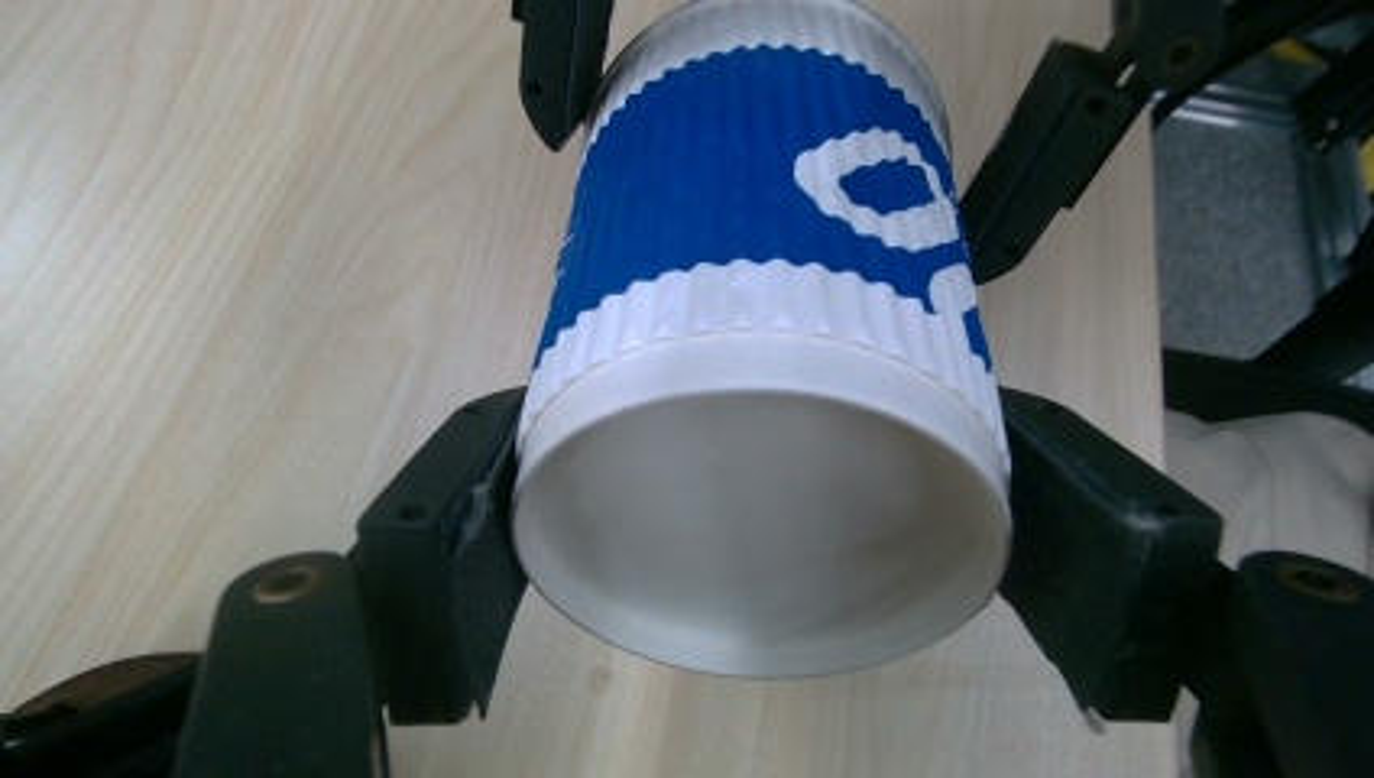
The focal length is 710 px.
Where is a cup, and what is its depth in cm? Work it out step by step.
Pixel: (766, 513)
Endpoints: (542, 338), (983, 338)
Span in pixels = 983 - 542 = 441 px
Real span ~ 4.9 cm
Depth = focal length * real span / span in pixels = 710 * 4.9 / 441 = 7.9 cm
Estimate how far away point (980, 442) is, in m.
0.070
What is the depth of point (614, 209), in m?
0.083
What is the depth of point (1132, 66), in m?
0.107
